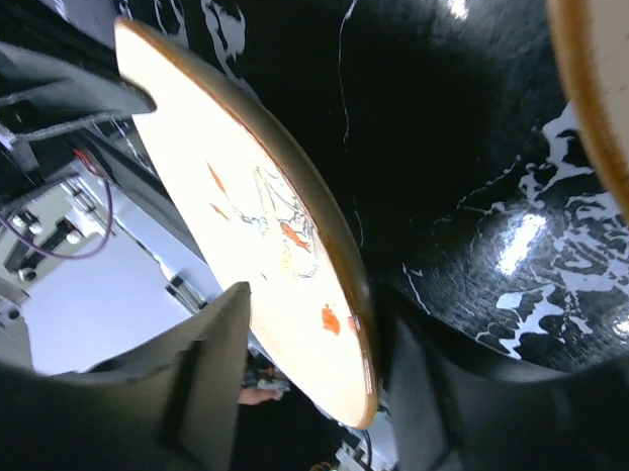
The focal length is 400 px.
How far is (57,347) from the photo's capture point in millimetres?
2258

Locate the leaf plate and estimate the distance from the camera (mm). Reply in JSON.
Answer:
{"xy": [232, 186], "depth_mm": 203}

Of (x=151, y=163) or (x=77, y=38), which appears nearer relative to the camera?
(x=77, y=38)

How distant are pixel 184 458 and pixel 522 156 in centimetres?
10.1

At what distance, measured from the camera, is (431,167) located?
121 millimetres

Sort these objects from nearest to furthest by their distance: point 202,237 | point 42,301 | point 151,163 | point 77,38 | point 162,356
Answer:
point 162,356, point 77,38, point 202,237, point 151,163, point 42,301

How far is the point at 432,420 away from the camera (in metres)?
0.077

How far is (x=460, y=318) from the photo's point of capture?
173mm

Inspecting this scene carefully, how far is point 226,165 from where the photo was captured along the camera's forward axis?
19.3 cm

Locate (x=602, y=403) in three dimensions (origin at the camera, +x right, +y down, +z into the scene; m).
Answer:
(0.027, 0.016, 0.036)

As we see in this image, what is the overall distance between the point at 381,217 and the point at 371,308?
48 mm

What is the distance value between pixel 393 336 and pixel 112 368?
0.072 metres

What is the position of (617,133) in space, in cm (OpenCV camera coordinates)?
(4.1, -1.4, 5.3)

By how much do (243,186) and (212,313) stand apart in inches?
3.67

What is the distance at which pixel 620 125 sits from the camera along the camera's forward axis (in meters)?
0.052

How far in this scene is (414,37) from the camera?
0.094 meters

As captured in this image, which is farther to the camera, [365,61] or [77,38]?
[77,38]

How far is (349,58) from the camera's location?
113 mm
